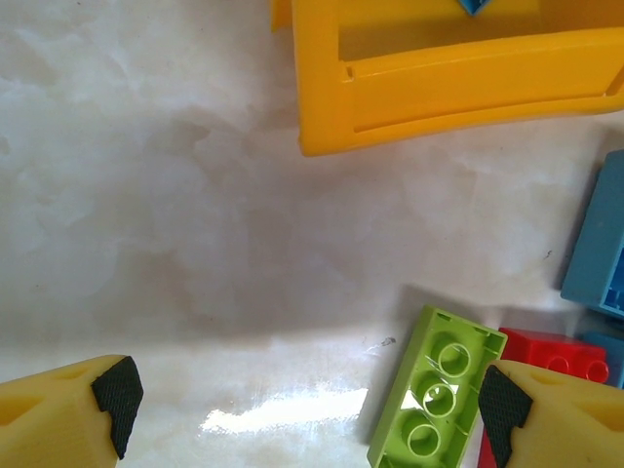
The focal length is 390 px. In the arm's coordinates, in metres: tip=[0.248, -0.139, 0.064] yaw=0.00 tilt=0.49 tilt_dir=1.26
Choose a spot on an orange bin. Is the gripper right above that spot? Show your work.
Orange bin: pixel (391, 70)
Going straight down, the gripper lands at: (285, 328)
Gap right in the picture: about 0.023 m
Gap up in the picture: about 0.080 m
Picture right, in the arm's axes = (cos(yaw), sin(yaw)) = (cos(0.00), sin(0.00)) = (1.000, 0.000)
Picture up, in the arm's axes = (-sin(yaw), cos(yaw)) = (0.000, 1.000)
Move = gap right * picture right + gap up * picture up = 0.023 * (1.000, 0.000) + 0.080 * (0.000, 1.000) = (0.023, 0.080) m
New position = tip + move = (0.248, -0.139) + (0.023, 0.080) = (0.271, -0.059) m
Length of the move = sqrt(0.023^2 + 0.080^2) = 0.083 m
Lined up (within 0.02 m)? 0.083 >= 0.02, so no
